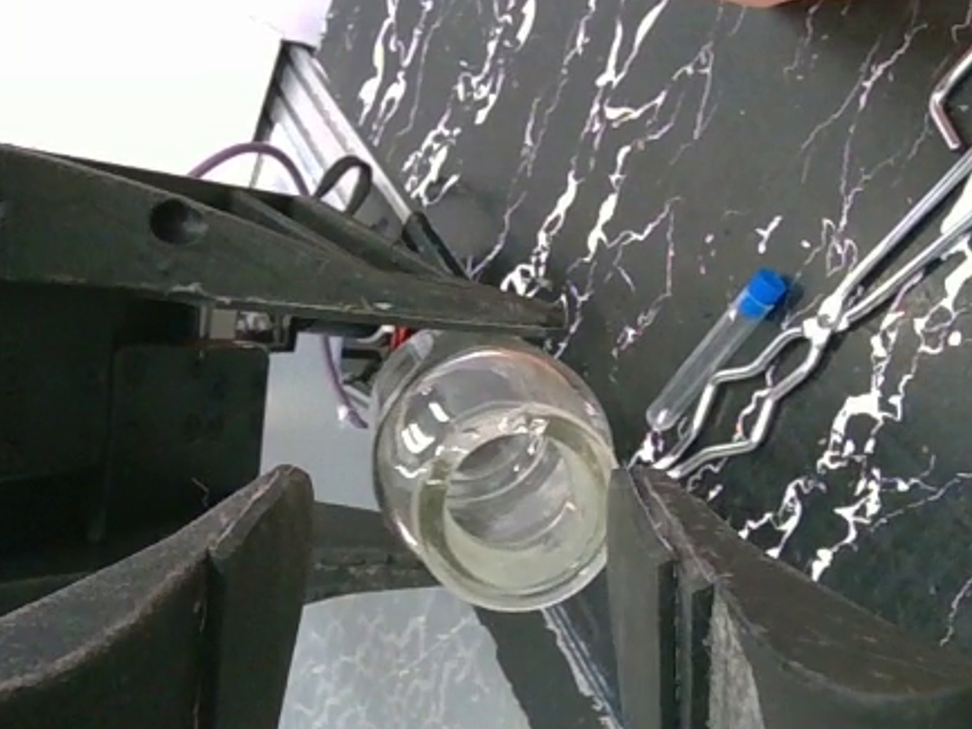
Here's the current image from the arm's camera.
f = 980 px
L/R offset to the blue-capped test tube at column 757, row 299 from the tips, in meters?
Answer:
right by 0.105 m
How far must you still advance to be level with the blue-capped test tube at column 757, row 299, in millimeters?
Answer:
172 mm
